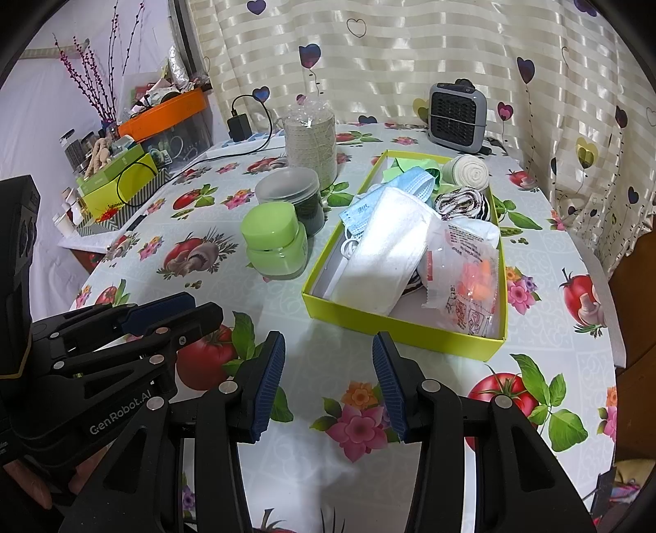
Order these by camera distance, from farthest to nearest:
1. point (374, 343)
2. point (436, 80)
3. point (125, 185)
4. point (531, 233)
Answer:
1. point (125, 185)
2. point (436, 80)
3. point (531, 233)
4. point (374, 343)

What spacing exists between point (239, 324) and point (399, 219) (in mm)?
163

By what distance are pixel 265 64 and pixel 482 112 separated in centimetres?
51.6

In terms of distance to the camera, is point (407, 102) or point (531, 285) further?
point (407, 102)

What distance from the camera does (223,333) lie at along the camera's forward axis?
0.213 metres

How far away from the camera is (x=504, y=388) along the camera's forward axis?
138 millimetres

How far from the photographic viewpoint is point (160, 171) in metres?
0.560

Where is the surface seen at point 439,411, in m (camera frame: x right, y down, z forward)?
(0.034, 0.041, 0.062)

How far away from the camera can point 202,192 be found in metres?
0.426

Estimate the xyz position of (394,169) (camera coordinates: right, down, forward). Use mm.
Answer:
(76, -117, 255)

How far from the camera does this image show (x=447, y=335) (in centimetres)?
14.9

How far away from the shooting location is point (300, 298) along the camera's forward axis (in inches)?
8.93

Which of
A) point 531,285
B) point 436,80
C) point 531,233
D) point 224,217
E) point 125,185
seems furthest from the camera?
point 125,185

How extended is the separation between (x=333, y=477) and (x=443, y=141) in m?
0.541

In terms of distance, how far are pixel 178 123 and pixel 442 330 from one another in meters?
0.794

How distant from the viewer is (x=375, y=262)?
0.179m

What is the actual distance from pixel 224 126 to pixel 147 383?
811 millimetres

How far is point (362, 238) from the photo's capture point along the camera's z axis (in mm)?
181

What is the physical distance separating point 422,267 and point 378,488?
0.527 feet

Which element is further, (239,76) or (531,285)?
(239,76)

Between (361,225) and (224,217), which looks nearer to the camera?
(361,225)

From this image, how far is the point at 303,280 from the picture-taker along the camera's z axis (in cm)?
24.1

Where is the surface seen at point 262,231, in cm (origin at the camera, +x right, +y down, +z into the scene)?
(-5.3, -3.6, 20.3)
